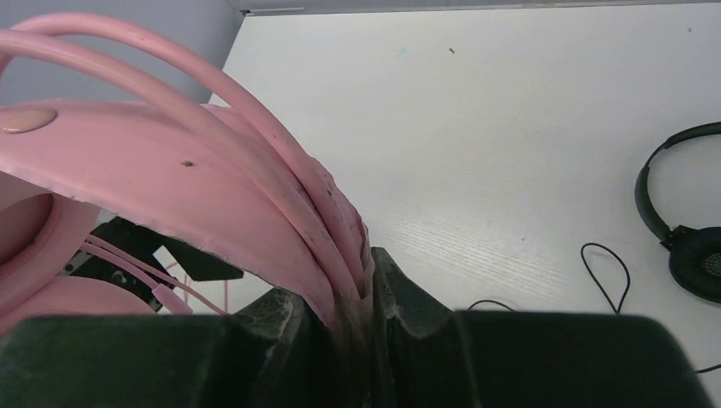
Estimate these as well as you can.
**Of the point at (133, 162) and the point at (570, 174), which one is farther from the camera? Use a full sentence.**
When the point at (570, 174) and the point at (133, 162) are compared by camera distance, the farther is the point at (570, 174).

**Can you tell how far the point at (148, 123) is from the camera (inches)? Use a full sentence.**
The camera sees the point at (148, 123) at a depth of 3.7 inches.

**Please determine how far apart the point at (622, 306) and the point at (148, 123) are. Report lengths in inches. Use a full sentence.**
The direct distance between the point at (622, 306) and the point at (148, 123) works out to 17.8 inches.

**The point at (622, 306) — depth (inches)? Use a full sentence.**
Measured from the camera, the point at (622, 306) is 14.8 inches away.

